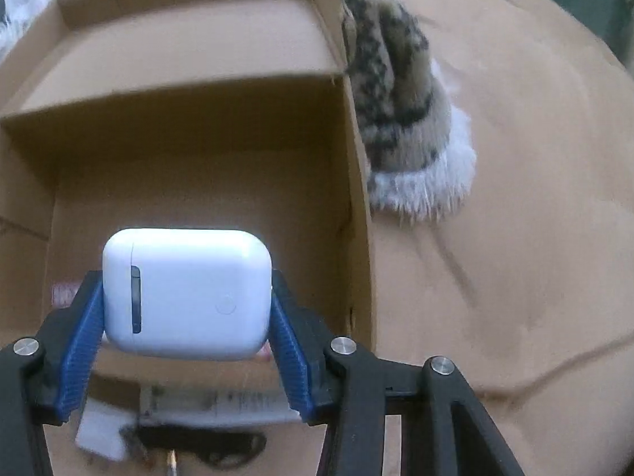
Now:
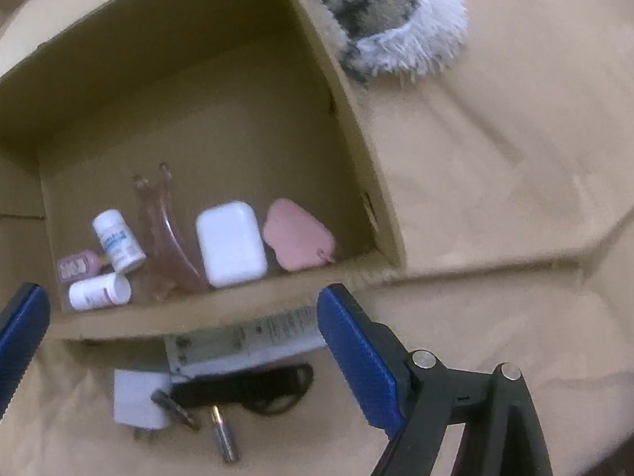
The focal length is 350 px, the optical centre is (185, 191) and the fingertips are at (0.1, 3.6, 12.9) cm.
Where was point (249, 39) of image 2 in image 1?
[288, 147]
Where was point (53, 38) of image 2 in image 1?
[128, 89]
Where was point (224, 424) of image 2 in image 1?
[177, 467]
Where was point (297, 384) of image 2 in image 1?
[250, 447]
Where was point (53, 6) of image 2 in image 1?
[124, 50]
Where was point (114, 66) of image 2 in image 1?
[165, 130]
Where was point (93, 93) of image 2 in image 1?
[134, 144]
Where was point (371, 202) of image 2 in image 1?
[352, 316]
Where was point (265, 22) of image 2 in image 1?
[305, 138]
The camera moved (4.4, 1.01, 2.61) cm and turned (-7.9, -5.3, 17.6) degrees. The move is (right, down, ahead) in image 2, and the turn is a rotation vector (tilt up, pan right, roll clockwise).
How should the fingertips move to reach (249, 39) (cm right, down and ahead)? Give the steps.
Match in image 1: (288, 147)
Lens distortion: significant, but it mostly cancels in the depth
Without the rotation = (288, 147) rotated by (7.9, 5.3, -17.6) degrees = (301, 59)
Parallax in x = 301 - 249 = 52 px
Pixels from centre = 301 - 185 = 116 px
Depth = (focal length · move right - pixels from centre · move ahead) / parallax = (350 · 4.4 - 116 · 2.61) / 52 = (1540 - 302.76) / 52 = 1237.24 / 52 = 23.8 cm
Right of the camera ≈ 4.7 cm
Down from the camera ≈ -11.1 cm
From the fingertips = (right, down, depth) - fingertips = (4.7, -11.1, 23.8) - (0.1, 3.6, 12.9) = (4.6, -14.7, 10.9) cm
Between the fingers? no
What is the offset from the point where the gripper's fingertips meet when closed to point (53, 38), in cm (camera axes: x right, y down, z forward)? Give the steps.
Match in image 1: (128, 89)
Lens distortion: too large to triangulate
Depth ≈ 19.8 cm
Right of the camera ≈ -8.5 cm
Down from the camera ≈ -9.8 cm
From the fingertips = (right, down, depth) - fingertips = (-8.5, -9.8, 19.8) - (0.1, 3.6, 12.9) = (-8.6, -13.4, 6.9) cm
Between the fingers? no
